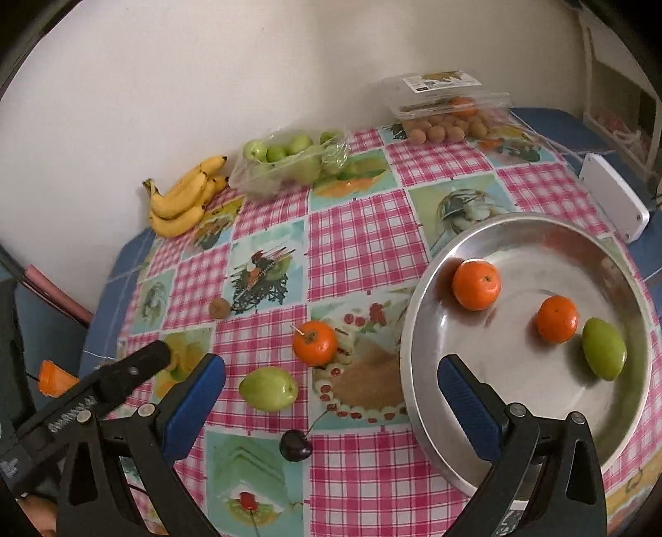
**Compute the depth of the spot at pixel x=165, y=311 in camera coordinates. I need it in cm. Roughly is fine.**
33 centimeters

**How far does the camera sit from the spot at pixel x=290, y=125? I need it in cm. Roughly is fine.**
39 centimeters

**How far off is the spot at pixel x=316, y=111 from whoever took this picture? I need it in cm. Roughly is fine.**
37 centimeters

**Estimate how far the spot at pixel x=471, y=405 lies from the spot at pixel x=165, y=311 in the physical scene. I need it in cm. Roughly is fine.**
40 centimeters

